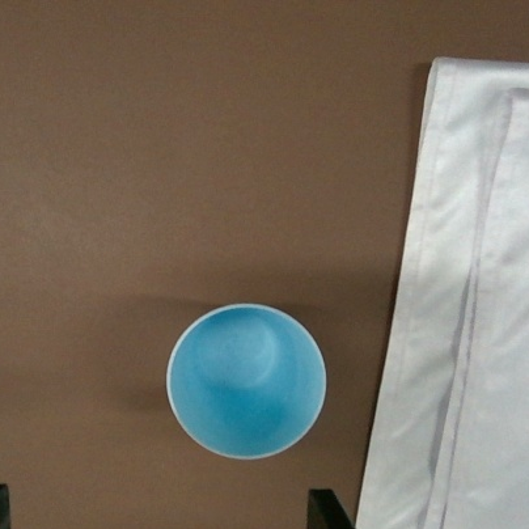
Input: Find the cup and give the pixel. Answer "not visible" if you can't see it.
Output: x=246, y=380
